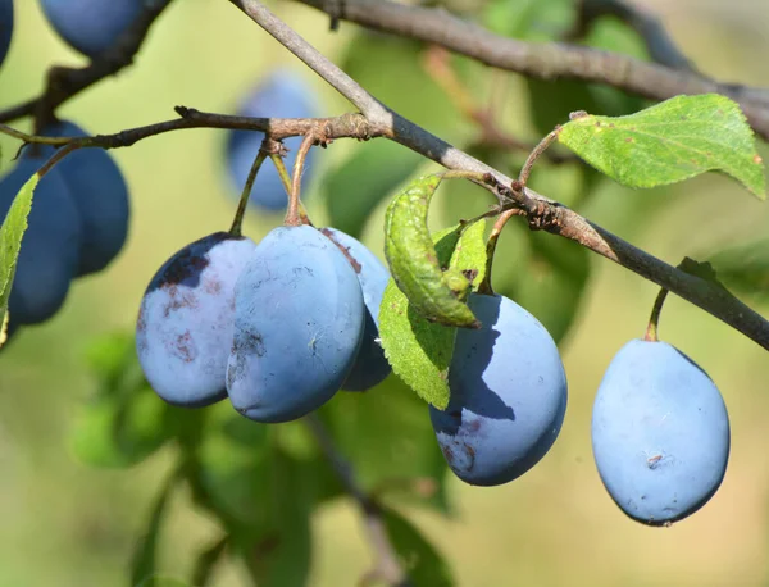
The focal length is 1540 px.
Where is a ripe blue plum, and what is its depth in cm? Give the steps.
Pixel: (294, 326)
Opposite edges: (273, 421), (314, 228)
Span in the image = √((314 − 273)² + (421 − 228)²) = 197 px
Physical span ≈ 4.1 cm
Distance = focal length × physical span / span in the image = 1540 × 4.1 / 197 = 32.1 cm
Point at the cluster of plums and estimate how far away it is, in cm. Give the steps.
Pixel: (264, 323)
Opposite edges: (136, 338), (380, 303)
Span in the image = √((380 − 136)² + (338 − 303)²) = 246 px
Physical span ≈ 5.2 cm
Distance = focal length × physical span / span in the image = 1540 × 5.2 / 246 = 32.6 cm
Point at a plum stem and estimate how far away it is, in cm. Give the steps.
Pixel: (297, 182)
Opposite edges: (290, 226), (306, 135)
Span in the image = √((306 − 290)² + (226 − 135)²) = 92 px
Physical span ≈ 2.0 cm
Distance = focal length × physical span / span in the image = 1540 × 2.0 / 92 = 33.5 cm
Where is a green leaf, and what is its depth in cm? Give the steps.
Pixel: (670, 142)
Opposite edges: (560, 140), (755, 148)
Span in the image = √((755 − 560)² + (148 − 140)²) = 195 px
Physical span ≈ 3.9 cm
Distance = focal length × physical span / span in the image = 1540 × 3.9 / 195 = 30.8 cm
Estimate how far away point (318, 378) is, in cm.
31.8
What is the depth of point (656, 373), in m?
0.34
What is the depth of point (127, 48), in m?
0.42
